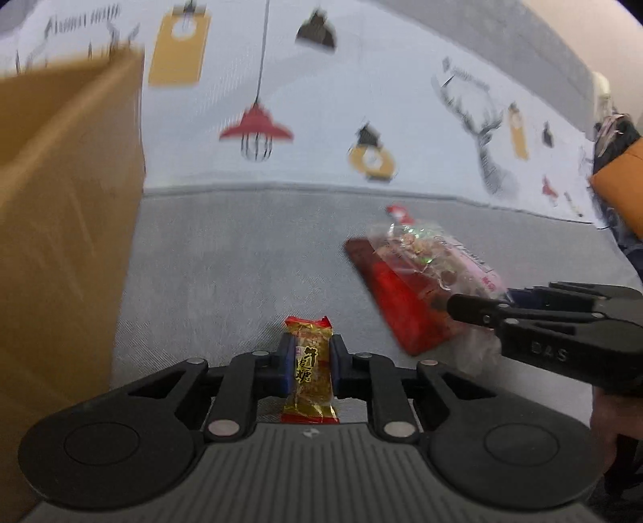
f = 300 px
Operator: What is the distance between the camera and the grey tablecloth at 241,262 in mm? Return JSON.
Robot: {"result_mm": 223}
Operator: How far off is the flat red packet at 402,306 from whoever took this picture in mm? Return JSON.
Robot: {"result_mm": 215}
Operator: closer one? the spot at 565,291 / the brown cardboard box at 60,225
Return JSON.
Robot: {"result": "brown cardboard box at 60,225"}
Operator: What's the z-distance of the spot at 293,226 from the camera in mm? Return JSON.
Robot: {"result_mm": 259}
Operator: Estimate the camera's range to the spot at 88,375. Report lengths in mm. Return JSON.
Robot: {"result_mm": 106}
